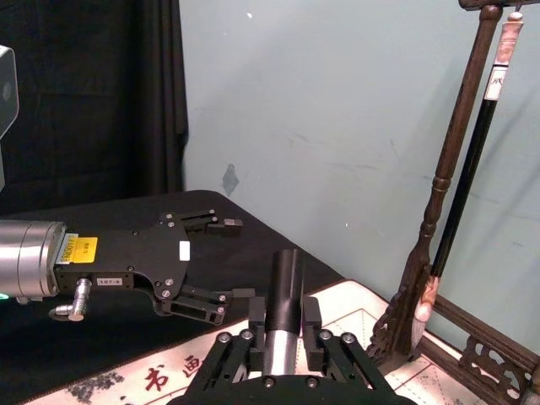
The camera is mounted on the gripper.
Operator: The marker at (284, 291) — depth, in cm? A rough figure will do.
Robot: 16 centimeters
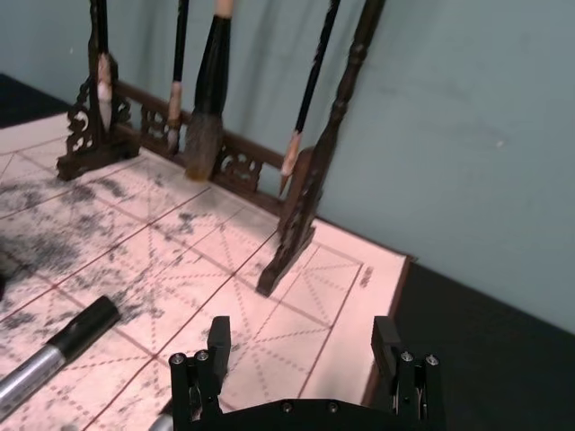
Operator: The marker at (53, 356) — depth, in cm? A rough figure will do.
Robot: 22 centimeters
